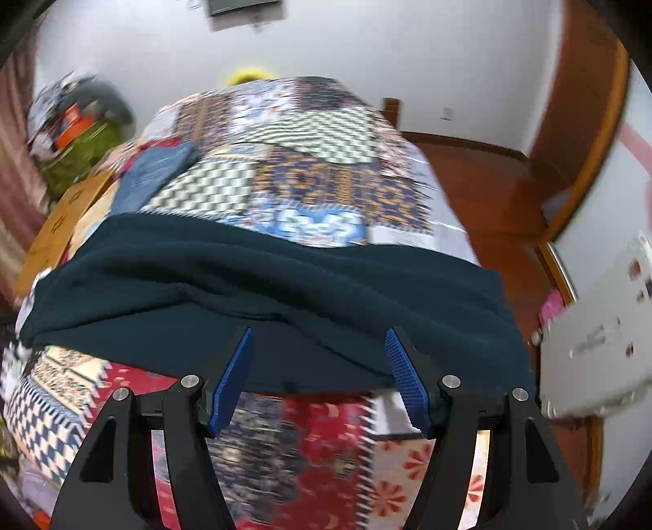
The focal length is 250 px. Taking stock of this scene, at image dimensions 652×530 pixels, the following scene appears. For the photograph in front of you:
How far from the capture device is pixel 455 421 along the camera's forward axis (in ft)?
0.18

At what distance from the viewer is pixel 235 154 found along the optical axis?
39.2cm

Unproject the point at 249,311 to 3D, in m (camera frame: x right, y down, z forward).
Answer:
(-0.064, 0.038, 0.226)

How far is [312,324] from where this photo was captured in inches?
8.81

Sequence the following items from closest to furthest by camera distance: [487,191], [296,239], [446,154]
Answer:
[296,239] < [487,191] < [446,154]

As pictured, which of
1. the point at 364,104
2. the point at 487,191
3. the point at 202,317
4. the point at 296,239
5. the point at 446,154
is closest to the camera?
the point at 202,317

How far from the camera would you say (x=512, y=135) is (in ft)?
4.50

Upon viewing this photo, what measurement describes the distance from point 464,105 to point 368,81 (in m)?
0.71

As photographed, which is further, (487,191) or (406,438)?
(487,191)

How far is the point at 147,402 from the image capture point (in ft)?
0.20

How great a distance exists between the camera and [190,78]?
3.454 ft

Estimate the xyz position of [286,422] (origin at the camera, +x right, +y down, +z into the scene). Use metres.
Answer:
(-0.027, 0.128, 0.182)

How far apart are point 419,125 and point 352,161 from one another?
1.43m

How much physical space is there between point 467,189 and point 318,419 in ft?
4.85

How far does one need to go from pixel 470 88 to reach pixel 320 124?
1.49m

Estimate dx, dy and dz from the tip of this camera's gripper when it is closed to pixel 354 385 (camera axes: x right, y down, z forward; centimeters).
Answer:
(2.9, 6.0, 6.6)

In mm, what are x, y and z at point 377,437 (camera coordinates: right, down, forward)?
(54, 153, 189)

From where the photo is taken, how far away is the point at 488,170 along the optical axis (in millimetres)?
1369

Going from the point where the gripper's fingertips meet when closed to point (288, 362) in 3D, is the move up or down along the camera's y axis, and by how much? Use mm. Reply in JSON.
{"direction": "down", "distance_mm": 42}

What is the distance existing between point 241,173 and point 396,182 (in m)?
0.27

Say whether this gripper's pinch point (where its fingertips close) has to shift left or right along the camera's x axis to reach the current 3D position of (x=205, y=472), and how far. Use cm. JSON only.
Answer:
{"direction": "left", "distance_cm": 2.8}

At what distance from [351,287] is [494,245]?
3.720ft

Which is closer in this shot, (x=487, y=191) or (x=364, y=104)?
(x=364, y=104)

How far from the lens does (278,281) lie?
0.735 ft

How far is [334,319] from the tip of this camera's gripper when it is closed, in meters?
0.09

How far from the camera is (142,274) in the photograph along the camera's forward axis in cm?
22.9

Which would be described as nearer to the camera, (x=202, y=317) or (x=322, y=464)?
(x=322, y=464)
